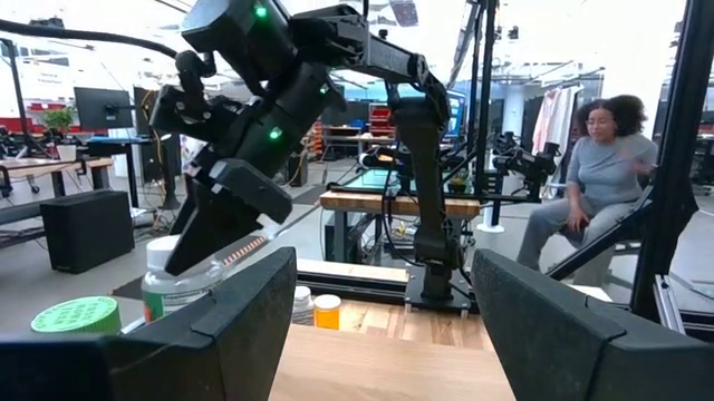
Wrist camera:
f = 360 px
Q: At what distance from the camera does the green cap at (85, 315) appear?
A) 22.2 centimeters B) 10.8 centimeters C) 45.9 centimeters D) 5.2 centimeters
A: A)
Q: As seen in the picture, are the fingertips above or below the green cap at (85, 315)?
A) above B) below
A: A)
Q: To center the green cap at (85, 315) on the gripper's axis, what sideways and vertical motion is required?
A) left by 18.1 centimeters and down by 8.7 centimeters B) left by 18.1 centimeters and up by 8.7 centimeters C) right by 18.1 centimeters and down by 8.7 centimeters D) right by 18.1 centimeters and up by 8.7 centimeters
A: A)
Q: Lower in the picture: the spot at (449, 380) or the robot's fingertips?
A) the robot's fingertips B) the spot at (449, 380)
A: B)
